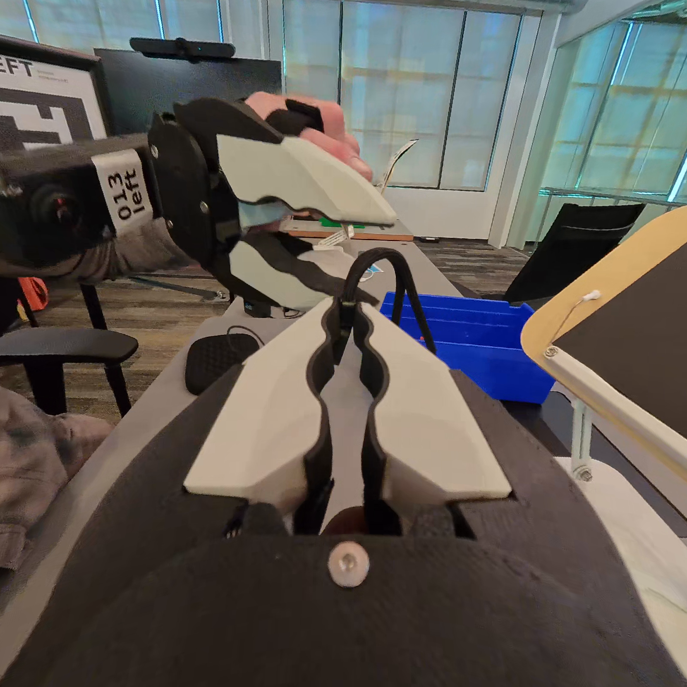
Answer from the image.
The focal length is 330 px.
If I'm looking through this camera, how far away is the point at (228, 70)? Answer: About 3045 millimetres
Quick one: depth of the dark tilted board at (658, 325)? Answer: About 290 millimetres
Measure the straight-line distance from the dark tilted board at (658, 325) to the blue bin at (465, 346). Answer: About 230 millimetres
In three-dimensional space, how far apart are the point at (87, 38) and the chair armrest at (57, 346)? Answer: About 5626 millimetres
